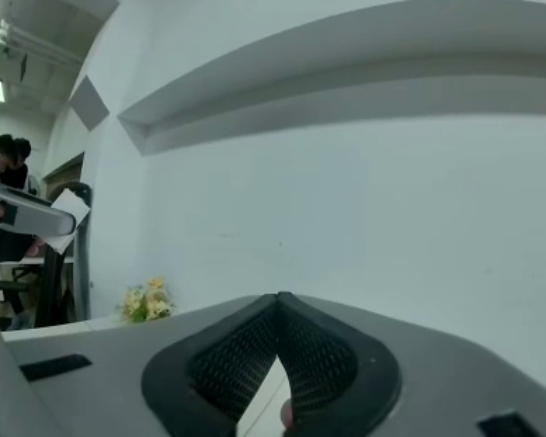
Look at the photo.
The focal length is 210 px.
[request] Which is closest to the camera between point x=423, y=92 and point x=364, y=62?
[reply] point x=423, y=92
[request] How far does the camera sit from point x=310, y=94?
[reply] 466 mm
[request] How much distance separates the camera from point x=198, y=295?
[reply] 639 mm
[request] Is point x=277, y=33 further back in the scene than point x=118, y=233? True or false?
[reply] false
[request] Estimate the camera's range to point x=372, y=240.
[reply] 400 mm
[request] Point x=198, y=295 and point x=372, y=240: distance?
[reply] 528 mm
